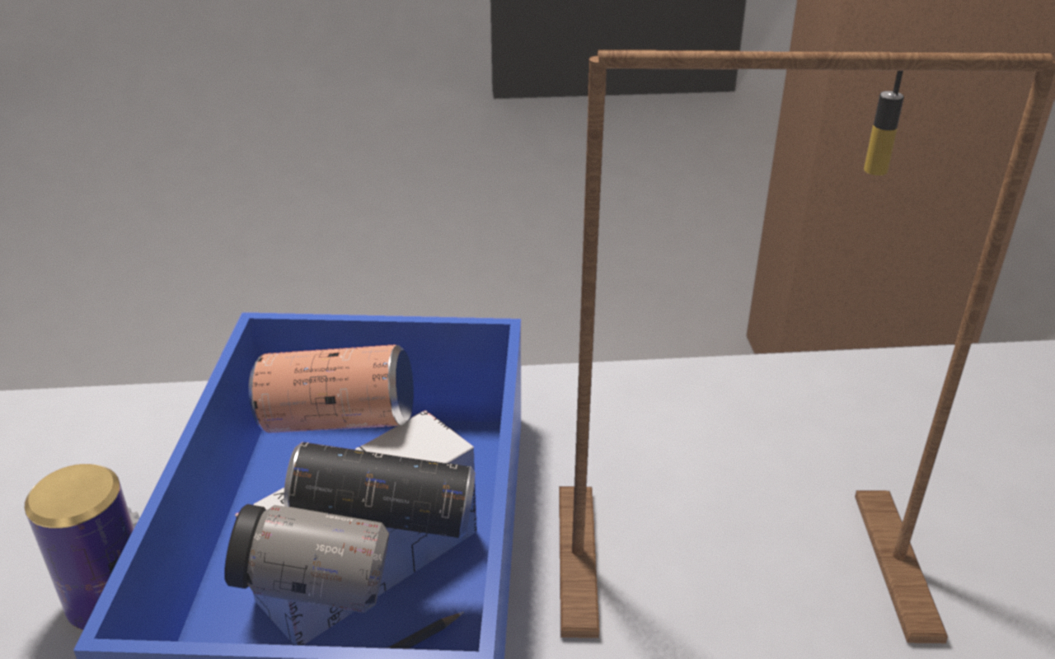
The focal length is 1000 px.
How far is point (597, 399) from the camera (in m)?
1.019
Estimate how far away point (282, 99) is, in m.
3.631
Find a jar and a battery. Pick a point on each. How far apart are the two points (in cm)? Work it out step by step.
Jar: at (307, 557), depth ≈ 65.2 cm
Battery: at (883, 133), depth ≈ 61.0 cm
Difference in the image plane ≈ 45.0 cm
Depth difference = 65.2 - 61.0 = 4.2 cm
Total distance = √(difference in the image plane² + depth difference²) = √(45.0² + 4.2²) = 45.2 cm
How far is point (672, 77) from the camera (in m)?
3.639
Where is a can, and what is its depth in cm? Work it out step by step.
Location: (331, 389)
Opposite edges: (249, 394), (413, 384)
Apparent span = √((413 - 249)² + (394 - 384)²) = 164 px
Real span ≈ 13.2 cm
Distance from the camera = focal length · real span / apparent span = 1000 · 13.2 / 164 = 80.5 cm
